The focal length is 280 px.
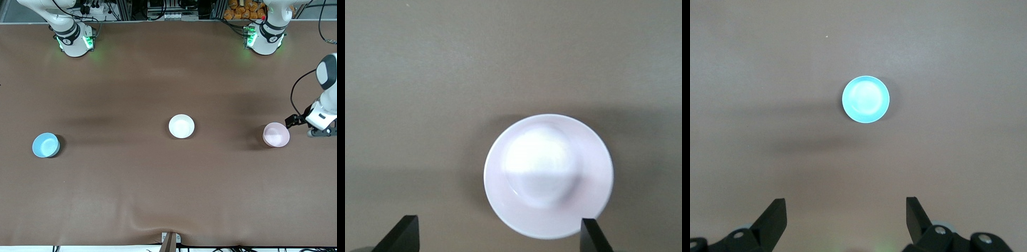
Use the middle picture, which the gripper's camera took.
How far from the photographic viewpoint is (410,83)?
28.6cm

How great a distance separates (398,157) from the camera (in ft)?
0.97

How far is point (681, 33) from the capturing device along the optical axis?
278 millimetres

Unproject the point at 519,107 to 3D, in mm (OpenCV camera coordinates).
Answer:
(6, -20, 289)

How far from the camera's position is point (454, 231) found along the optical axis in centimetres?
30.4

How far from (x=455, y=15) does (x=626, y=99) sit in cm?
19.5

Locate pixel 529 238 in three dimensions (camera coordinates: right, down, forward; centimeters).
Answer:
(1.8, 12.5, 30.5)

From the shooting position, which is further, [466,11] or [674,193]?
[674,193]

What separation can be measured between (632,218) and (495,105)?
0.643 ft

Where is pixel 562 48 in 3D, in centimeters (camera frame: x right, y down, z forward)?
(5.0, -7.9, 28.1)

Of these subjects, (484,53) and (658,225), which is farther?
(658,225)

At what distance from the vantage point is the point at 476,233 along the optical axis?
1.000 ft

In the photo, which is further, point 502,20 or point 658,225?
point 658,225

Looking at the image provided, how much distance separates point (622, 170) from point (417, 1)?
27.4cm

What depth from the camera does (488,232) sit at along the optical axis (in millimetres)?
305

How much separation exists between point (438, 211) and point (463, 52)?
17.2cm

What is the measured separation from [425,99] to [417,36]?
6.4cm

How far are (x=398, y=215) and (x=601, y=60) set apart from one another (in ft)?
0.90

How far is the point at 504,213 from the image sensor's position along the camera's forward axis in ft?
0.86

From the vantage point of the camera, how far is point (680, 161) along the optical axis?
294 mm

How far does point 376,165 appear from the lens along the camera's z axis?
29.6 cm
